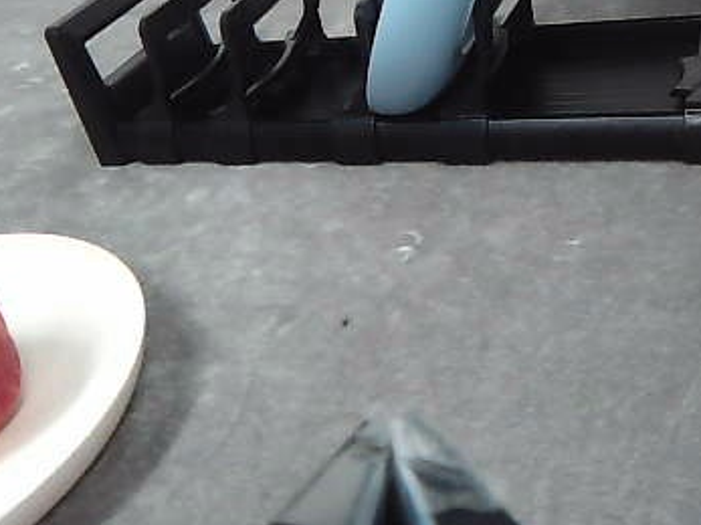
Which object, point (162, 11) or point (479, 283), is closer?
point (479, 283)

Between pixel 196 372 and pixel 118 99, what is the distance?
0.21 m

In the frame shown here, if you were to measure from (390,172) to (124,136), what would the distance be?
15.6 centimetres

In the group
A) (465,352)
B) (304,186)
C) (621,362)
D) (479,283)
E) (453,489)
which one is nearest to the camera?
(453,489)

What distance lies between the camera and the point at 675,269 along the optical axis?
0.33m

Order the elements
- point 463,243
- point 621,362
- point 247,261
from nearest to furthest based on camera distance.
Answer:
point 621,362, point 463,243, point 247,261

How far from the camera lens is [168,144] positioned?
19.12 inches

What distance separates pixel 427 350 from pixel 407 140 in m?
0.14

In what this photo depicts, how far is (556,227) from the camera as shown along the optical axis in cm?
36.7

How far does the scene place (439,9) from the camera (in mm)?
351

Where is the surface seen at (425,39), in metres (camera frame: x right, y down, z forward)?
(0.030, -0.089, 0.364)

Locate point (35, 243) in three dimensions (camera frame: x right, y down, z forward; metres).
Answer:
(-0.135, -0.008, 0.399)

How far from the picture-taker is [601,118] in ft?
1.29

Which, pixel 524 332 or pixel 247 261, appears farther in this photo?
pixel 247 261

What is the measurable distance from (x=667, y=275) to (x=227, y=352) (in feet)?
0.55

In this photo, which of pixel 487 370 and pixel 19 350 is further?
pixel 19 350

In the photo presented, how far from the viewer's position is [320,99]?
19.85 inches

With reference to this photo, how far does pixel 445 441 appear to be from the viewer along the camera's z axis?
0.29m

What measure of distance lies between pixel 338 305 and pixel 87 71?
21.3cm

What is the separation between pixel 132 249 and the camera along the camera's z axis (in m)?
0.43

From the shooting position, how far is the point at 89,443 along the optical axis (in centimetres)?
29.7

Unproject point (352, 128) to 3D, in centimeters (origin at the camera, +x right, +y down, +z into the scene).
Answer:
(0.1, -6.5, 43.7)

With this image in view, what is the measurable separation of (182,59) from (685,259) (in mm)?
305
